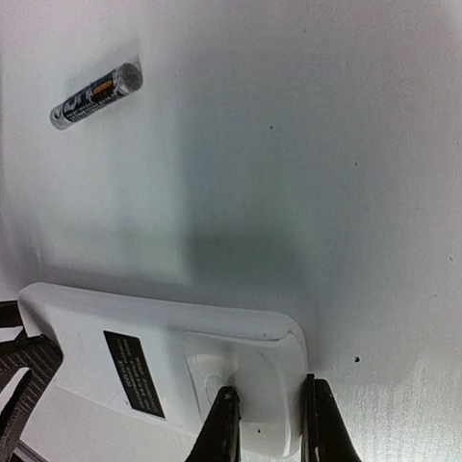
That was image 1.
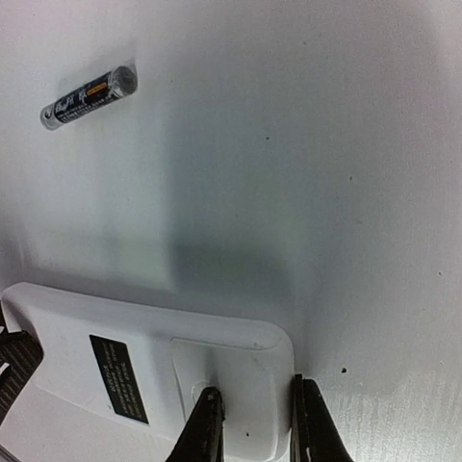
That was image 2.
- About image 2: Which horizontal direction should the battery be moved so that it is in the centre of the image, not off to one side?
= right
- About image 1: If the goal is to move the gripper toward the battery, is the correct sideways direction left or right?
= left
